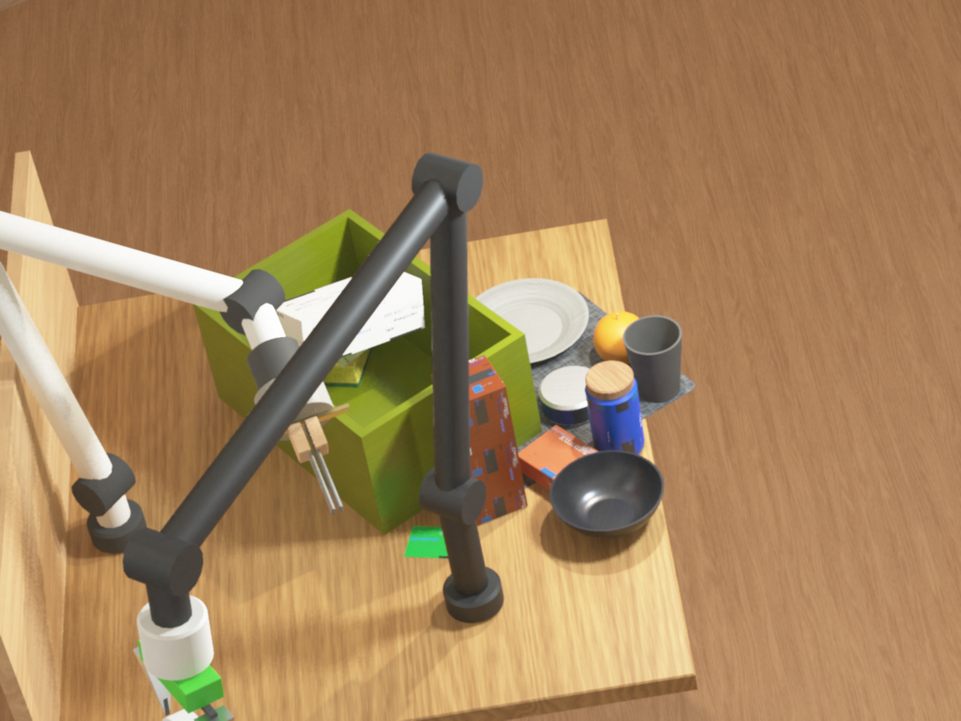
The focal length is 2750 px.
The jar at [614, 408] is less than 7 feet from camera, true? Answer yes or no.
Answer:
No
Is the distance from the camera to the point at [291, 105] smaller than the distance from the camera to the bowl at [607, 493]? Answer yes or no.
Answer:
No
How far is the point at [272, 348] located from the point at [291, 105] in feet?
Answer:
Roughly 7.4 feet
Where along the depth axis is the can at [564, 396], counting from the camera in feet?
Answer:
Roughly 11.7 feet
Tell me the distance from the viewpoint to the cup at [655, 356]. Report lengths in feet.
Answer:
Roughly 11.6 feet
